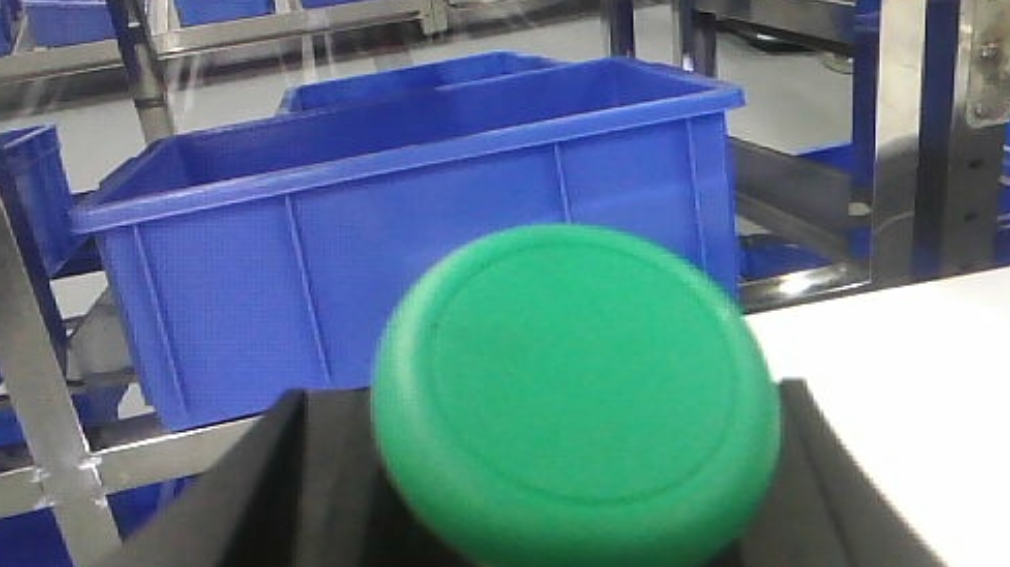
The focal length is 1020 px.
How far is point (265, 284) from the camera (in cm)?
71.0
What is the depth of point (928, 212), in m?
0.87
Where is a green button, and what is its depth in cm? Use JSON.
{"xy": [578, 406], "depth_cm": 8.4}
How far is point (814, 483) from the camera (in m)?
0.09
